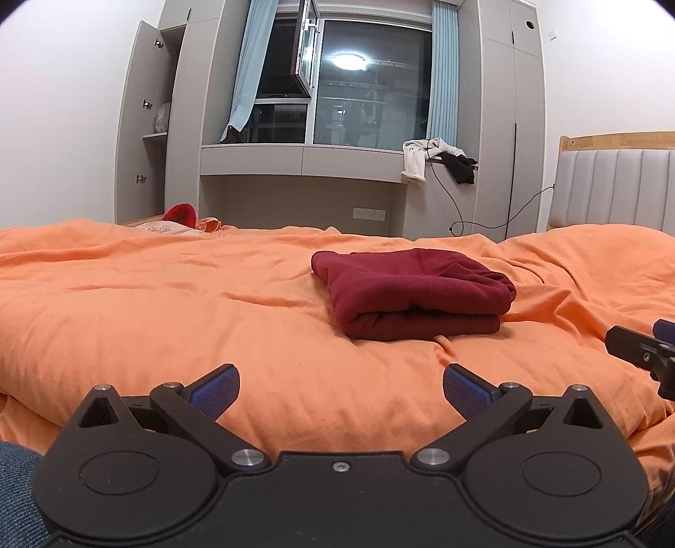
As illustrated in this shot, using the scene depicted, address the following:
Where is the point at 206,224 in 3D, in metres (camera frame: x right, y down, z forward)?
(-0.660, -0.319, 1.376)

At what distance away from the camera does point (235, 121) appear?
75.65 inches

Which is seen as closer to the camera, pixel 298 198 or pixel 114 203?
pixel 114 203

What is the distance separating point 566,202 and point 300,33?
2.04 meters

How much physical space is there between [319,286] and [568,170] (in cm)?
160.6

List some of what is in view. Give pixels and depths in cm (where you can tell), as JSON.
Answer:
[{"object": "headboard", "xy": [616, 185]}, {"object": "orange bedspread", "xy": [168, 304], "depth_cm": 29.0}]

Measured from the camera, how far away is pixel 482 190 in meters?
1.90

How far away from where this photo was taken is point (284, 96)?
2.28 meters

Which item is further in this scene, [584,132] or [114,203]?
[114,203]

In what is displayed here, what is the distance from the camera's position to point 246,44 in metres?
1.91

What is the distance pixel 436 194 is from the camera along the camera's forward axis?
1.91 meters

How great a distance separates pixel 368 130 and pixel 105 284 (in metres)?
2.71

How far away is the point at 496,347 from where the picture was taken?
0.29m

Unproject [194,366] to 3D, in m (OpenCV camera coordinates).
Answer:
(-0.106, 0.053, 0.199)

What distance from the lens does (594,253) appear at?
57.0cm

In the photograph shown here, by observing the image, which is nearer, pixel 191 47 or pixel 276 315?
pixel 276 315

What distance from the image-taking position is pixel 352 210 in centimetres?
246.3

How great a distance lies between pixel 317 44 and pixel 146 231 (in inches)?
97.77
